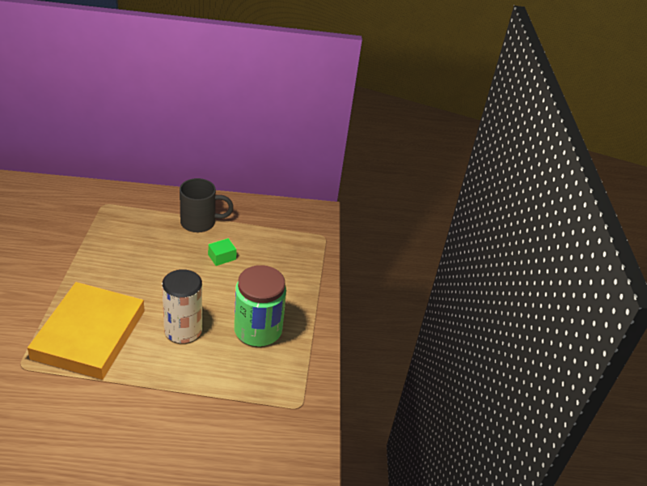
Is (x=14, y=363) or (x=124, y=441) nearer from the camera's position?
(x=124, y=441)

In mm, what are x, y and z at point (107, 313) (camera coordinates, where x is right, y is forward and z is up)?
(-372, 1288, -121)

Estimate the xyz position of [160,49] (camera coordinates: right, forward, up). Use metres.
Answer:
(-0.351, 1.609, 0.416)

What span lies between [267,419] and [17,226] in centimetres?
66.3

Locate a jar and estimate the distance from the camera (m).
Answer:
(260, 305), 1.238 m

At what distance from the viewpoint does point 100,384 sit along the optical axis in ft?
3.993

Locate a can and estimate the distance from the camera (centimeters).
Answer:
(182,305), 123.0 centimeters

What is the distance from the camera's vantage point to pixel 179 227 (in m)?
1.521

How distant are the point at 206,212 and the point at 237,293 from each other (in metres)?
0.289

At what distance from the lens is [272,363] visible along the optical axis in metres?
1.286

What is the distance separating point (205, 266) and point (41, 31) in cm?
63.3

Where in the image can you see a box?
(86, 330)

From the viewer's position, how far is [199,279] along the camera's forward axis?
124.5 cm

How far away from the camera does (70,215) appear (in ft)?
4.968

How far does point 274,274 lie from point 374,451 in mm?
1169

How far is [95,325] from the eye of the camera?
1.265 m

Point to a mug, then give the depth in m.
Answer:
(200, 210), 1.477 m

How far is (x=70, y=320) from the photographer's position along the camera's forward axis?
126.7 centimetres

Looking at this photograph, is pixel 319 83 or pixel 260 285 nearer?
pixel 260 285

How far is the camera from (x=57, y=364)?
4.016ft

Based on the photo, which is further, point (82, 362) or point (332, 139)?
point (332, 139)
